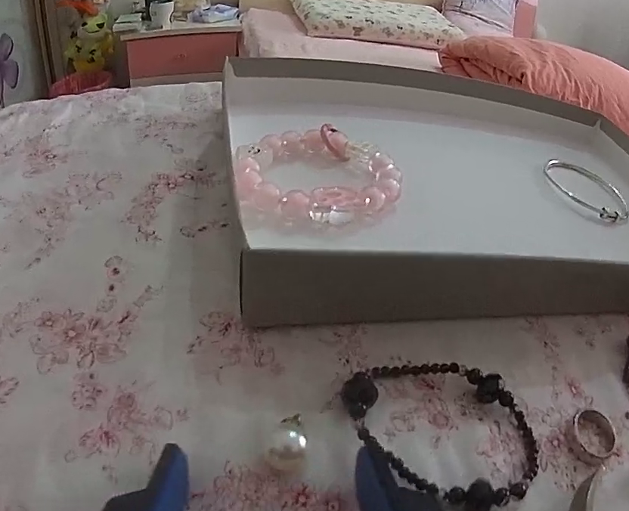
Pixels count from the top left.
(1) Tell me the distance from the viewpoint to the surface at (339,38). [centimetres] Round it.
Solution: Somewhere near 160 cm.
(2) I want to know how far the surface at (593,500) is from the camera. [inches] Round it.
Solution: 5 in, roughly.
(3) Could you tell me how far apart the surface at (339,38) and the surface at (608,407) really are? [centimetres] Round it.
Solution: Roughly 169 cm.
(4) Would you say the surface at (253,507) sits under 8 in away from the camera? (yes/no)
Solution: Yes
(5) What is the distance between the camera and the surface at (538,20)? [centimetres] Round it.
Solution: 216 cm, roughly.
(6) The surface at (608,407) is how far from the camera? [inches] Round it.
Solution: The depth is 6 in.
